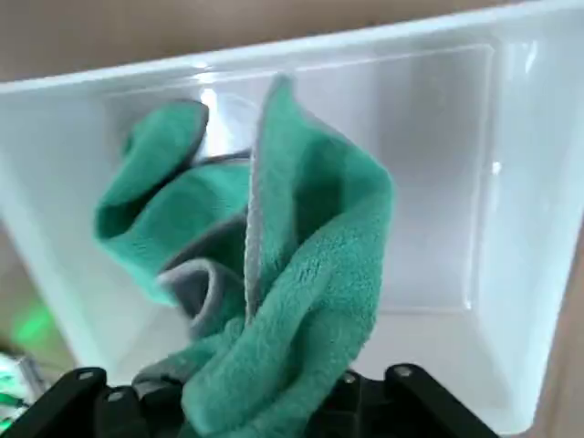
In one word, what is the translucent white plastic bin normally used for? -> Storage
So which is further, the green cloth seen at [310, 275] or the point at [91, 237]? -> the point at [91, 237]
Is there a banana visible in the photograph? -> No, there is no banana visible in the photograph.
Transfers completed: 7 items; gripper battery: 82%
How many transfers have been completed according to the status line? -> 7 items
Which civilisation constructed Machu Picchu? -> Machu Picchu was constructed by the Inca civilisation.
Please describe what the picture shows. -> The picture shows a green cloth with grey edging held by a black gripper above a translucent white plastic bin.
